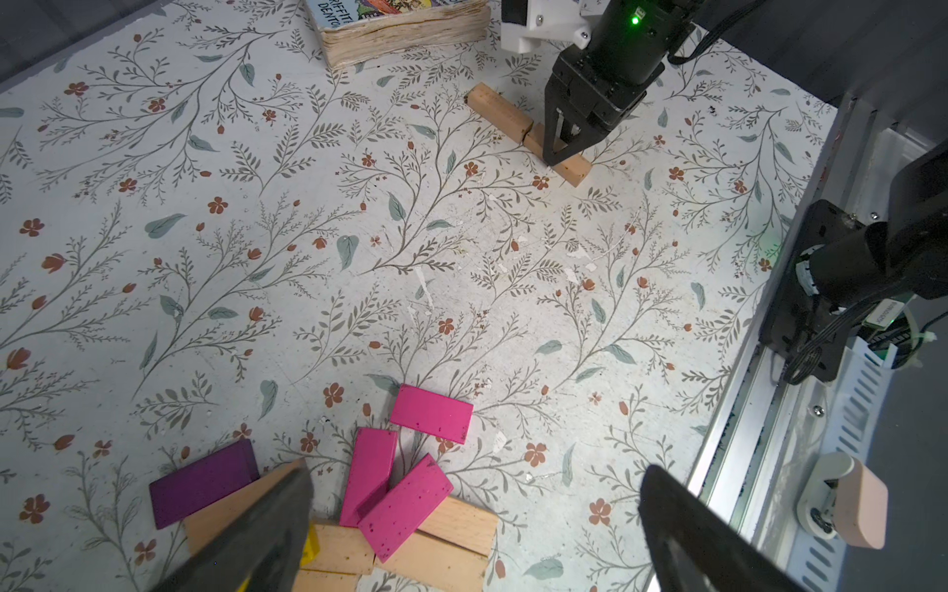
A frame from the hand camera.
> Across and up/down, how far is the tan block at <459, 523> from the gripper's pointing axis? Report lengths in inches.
0.4 in to the left, then 6.0 in down
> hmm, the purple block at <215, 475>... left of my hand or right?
Left
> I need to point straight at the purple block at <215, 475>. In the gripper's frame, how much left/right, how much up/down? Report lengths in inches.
7.0 in to the left, then 4.7 in down
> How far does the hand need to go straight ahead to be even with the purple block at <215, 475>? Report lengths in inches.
About 3.5 in
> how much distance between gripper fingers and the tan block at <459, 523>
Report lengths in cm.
About 17.1 cm
